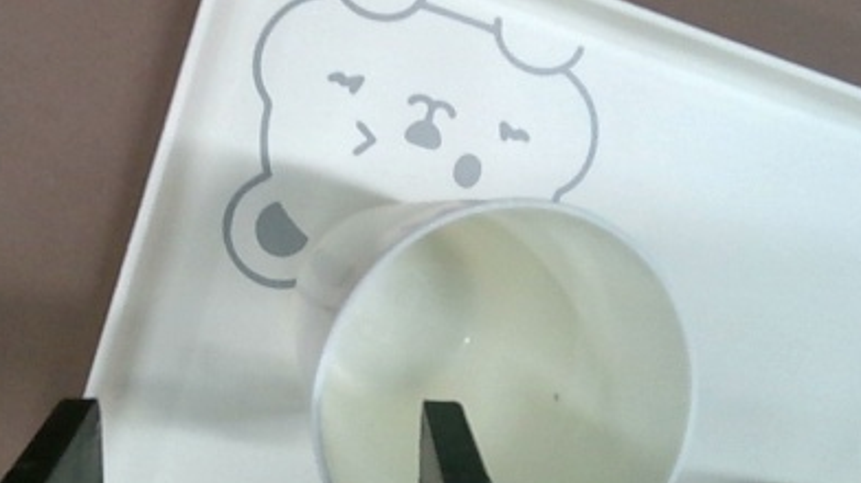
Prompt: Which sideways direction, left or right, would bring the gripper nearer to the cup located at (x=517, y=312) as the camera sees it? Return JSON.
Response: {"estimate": "right"}

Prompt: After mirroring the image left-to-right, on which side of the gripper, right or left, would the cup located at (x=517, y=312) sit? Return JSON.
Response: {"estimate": "left"}

